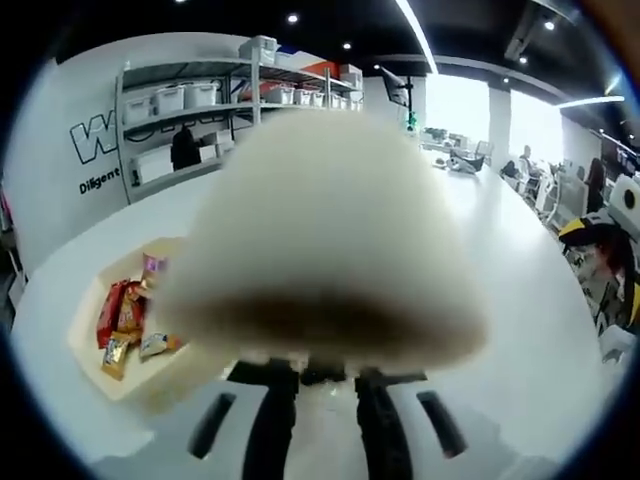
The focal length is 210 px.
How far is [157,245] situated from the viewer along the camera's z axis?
0.204m

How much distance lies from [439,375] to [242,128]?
118.50 inches

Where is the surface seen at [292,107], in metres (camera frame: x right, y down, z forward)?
(-0.417, -1.729, 2.329)

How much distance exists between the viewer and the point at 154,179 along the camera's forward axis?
1.316m

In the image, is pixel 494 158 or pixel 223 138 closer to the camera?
pixel 223 138

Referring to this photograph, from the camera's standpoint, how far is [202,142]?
1.959 meters

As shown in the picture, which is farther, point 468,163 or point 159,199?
point 468,163

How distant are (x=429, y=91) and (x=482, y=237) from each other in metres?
5.540

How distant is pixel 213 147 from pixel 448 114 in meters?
5.020

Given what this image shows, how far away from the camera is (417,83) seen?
3.802 metres

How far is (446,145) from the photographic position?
255.2cm

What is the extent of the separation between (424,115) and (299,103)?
11.516ft

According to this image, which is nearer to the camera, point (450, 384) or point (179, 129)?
point (450, 384)

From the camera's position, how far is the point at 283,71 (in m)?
2.077

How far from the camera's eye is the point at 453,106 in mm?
3591

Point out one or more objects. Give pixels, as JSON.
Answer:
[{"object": "white table", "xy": [541, 299]}]

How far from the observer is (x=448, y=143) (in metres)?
2.532

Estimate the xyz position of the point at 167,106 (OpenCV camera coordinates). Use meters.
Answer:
(-1.308, -1.116, 1.111)
